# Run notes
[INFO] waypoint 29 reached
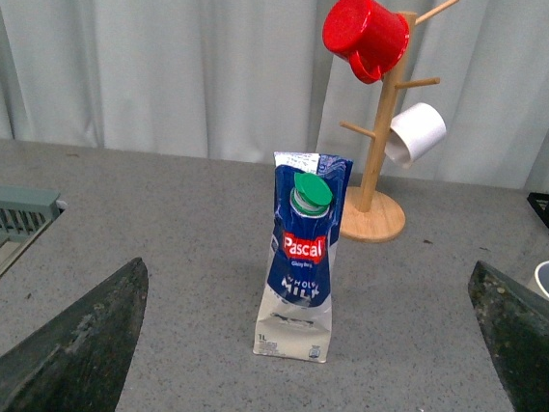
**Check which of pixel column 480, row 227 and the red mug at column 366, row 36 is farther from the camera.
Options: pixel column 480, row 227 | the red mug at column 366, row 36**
pixel column 480, row 227

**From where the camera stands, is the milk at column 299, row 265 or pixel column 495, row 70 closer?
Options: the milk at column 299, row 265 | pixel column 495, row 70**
the milk at column 299, row 265

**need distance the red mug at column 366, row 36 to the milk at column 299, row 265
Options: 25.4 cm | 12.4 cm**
25.4 cm

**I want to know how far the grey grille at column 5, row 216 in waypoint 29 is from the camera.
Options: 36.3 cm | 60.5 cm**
60.5 cm

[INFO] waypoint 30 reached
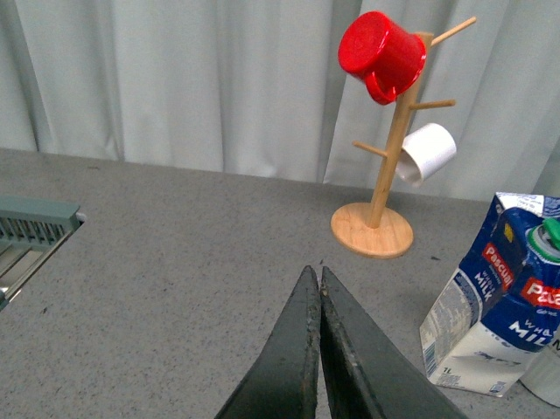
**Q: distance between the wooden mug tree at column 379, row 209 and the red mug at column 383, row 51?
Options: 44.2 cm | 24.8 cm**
24.8 cm

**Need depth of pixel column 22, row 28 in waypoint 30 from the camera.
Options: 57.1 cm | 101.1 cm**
57.1 cm

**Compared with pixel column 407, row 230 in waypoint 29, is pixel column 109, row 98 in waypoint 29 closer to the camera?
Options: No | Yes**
No

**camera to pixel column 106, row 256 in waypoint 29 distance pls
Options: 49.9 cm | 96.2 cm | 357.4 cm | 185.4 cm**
49.9 cm

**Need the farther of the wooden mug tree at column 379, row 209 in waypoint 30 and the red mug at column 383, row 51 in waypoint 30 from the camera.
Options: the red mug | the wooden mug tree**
the wooden mug tree

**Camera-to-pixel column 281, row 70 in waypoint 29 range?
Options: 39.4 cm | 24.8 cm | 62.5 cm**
62.5 cm

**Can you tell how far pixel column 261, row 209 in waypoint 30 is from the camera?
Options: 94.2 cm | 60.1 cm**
60.1 cm

